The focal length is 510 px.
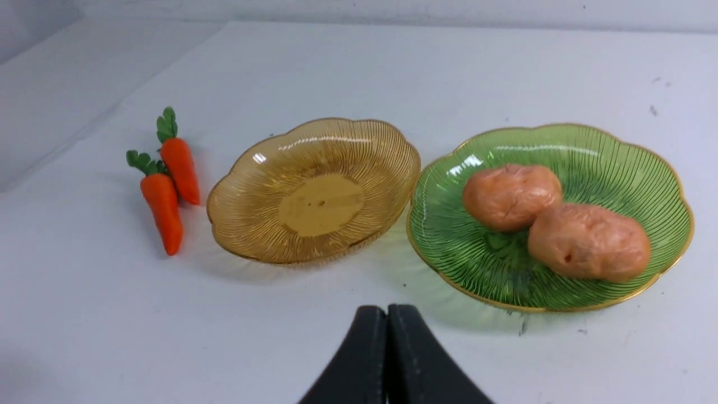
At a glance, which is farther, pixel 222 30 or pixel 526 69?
pixel 222 30

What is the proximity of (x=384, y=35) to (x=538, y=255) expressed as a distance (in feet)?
1.967

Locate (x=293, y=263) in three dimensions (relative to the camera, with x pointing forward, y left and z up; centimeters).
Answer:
(50.6, 7.6, -5.2)

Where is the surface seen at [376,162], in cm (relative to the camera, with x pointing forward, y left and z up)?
(60.2, -0.8, 5.8)

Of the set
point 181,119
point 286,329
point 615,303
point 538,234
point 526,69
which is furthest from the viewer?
point 181,119

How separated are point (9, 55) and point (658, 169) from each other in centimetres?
141.5

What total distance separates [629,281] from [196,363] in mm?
390

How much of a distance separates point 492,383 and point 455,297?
89 mm

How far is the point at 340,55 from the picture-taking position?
886 mm

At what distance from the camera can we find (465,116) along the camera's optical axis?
0.675m

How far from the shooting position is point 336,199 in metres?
0.570

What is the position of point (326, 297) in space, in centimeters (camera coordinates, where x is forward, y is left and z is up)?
(50.2, 4.2, -8.5)

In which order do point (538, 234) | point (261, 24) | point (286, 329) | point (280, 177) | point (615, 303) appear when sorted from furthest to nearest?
point (261, 24) > point (280, 177) > point (286, 329) > point (538, 234) > point (615, 303)

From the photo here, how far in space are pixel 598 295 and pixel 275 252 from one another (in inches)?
12.13

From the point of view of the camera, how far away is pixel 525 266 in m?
0.475

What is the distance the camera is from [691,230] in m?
0.418

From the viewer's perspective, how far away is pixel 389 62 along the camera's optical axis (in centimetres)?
83.1

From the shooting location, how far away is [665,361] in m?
0.385

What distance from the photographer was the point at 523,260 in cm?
47.9

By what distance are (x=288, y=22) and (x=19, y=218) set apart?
612mm

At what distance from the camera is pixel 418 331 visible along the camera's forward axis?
0.329 feet

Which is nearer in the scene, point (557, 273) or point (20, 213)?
point (557, 273)

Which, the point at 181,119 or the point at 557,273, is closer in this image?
the point at 557,273
